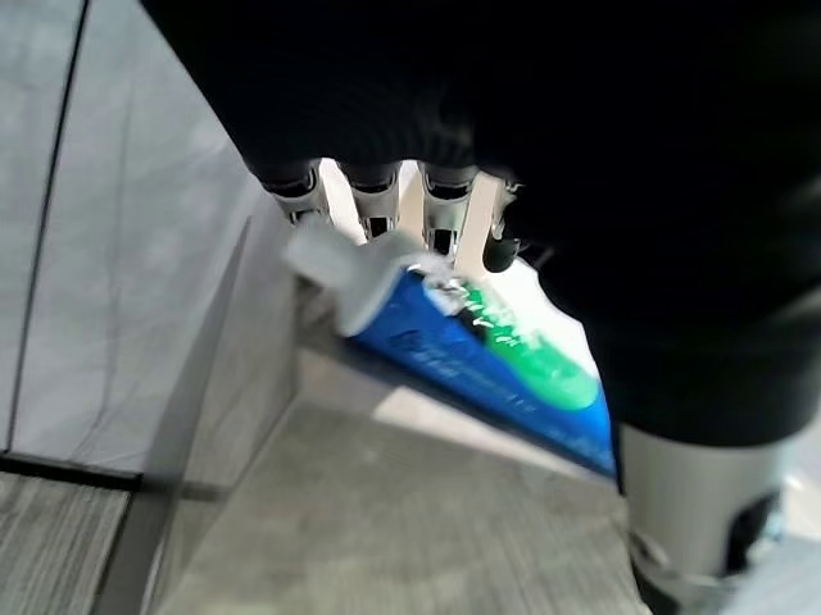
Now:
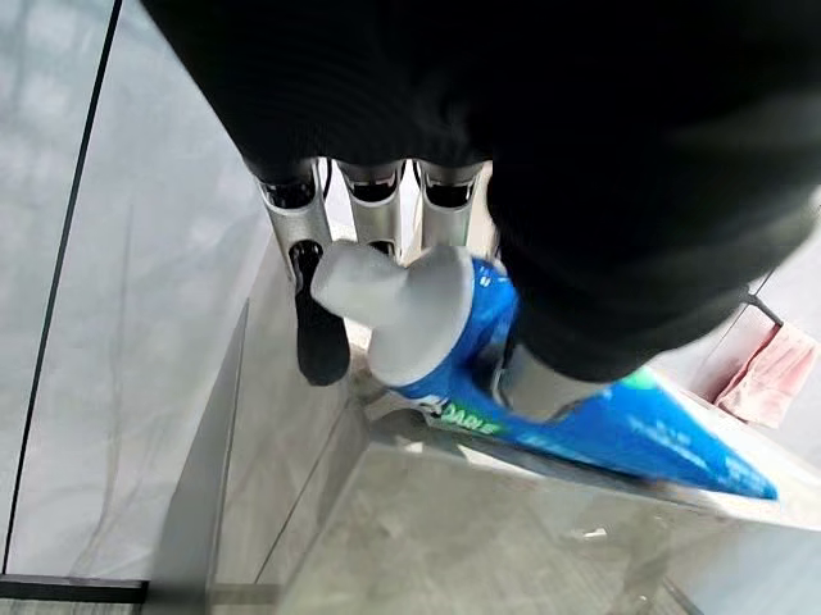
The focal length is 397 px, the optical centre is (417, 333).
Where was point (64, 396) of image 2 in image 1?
[63, 293]
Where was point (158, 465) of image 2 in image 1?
[155, 370]
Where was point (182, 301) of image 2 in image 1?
[181, 210]
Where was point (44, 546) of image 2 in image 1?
[45, 431]
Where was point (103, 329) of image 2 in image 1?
[100, 230]
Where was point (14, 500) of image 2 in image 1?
[17, 387]
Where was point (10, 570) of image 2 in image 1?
[15, 449]
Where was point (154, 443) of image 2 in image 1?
[151, 349]
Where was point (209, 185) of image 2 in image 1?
hidden
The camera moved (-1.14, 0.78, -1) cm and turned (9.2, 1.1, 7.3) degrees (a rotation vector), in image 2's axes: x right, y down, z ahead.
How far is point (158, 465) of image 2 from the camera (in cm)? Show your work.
In image 1: (155, 370)
Lens distortion: small
Corrected for the turn = (155, 370) rotated by (-9.2, -1.1, -7.3) degrees = (146, 472)
Parallax in x = 146 - 158 = -12 px
Pixels from centre = 146 - 417 = -271 px
Depth = (focal length * move right - pixels from centre * move ahead) / parallax = (397 * (-1.14) - (-271) * (-1)) / (-12) = (-452.58 - 271) / (-12) = -723.58 / (-12) = 60.3 cm
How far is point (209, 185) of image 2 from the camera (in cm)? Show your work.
In image 1: hidden, so can't triangulate
Depth: about 48.7 cm
